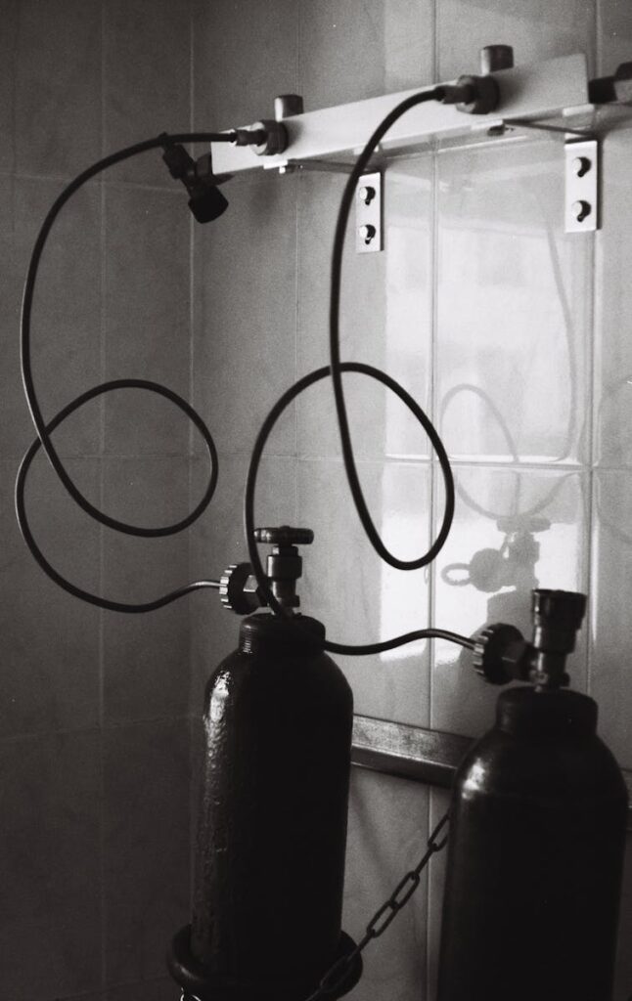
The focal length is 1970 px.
Quick sanity check: the gas cylinder valve seen at column 542, row 648 more than 1 meter out from the camera?
Yes.
Does the gap between the lens and the black rubber hose seen at column 343, row 419 exceed 0.7 meters?
Yes.
How far away does the black cylinder body seen at column 271, row 809 sit from the point where this was shot (meters)? Tell me briefly.
Close to 1.98 meters.
